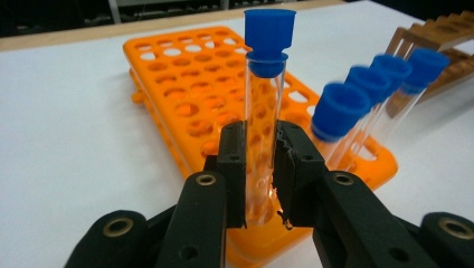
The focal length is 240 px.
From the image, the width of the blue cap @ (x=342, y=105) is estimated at 15 mm.
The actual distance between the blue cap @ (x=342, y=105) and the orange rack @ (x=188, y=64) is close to 177 mm.
